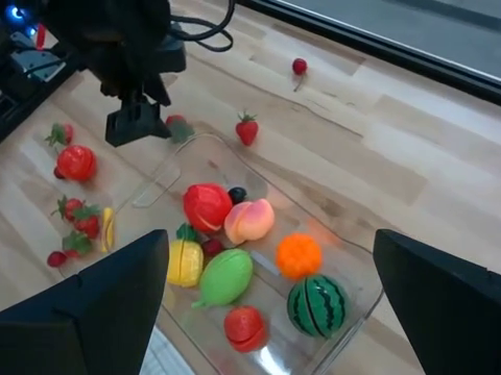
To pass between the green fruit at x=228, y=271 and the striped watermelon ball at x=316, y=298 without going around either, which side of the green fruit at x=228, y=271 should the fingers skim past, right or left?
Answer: Right.
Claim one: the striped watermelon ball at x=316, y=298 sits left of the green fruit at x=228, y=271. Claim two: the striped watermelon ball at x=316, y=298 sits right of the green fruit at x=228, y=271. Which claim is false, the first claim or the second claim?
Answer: The first claim.
